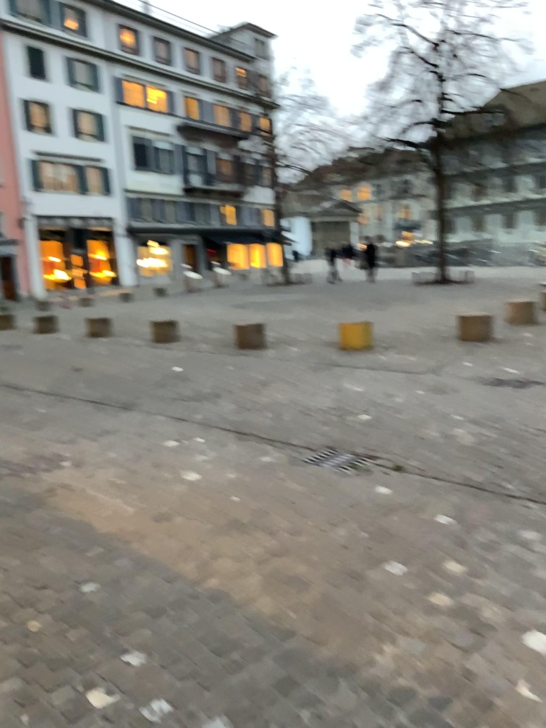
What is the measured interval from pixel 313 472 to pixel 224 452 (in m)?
0.85

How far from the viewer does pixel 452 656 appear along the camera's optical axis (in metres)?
2.14

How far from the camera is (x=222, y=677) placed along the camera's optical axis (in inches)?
82.0

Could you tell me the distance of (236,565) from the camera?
2.89 metres

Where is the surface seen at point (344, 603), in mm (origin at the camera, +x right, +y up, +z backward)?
(300, -1023, -2521)

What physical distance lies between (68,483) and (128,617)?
6.11 feet

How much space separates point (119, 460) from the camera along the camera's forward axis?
4.61 meters

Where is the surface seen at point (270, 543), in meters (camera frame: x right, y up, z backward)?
(-0.01, -0.96, -3.13)

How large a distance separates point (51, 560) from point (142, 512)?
671 mm

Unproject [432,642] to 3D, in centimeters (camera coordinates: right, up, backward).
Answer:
(59, -105, -222)

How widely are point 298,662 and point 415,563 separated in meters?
0.90

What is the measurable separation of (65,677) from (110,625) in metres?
0.31

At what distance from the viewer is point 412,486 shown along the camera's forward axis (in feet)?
12.5

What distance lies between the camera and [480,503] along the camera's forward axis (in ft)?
11.5

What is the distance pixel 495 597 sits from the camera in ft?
8.20

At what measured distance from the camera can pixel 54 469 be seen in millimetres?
4465

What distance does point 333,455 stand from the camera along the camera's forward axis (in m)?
4.54
